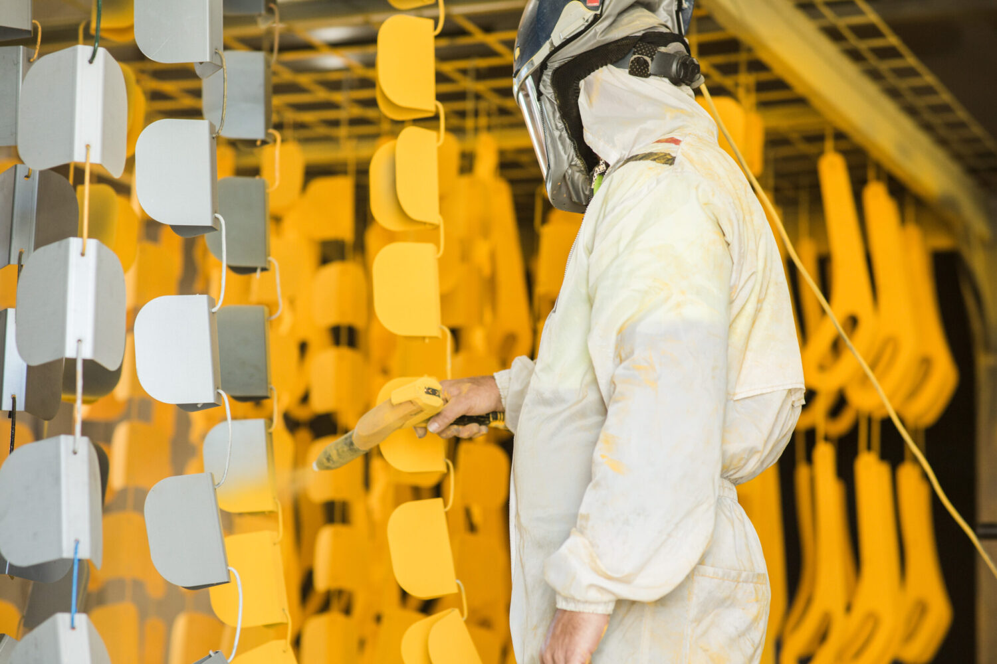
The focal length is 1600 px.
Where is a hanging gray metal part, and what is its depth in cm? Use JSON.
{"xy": [73, 312], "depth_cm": 166.6}
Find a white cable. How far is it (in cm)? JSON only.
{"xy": [78, 398], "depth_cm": 167.0}
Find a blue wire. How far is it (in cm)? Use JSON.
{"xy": [74, 584], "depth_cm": 163.8}
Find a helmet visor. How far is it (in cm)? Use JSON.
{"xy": [534, 119], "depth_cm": 215.1}
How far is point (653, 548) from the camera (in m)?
1.74
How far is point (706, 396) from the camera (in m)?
1.77
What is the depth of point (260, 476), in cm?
213.8
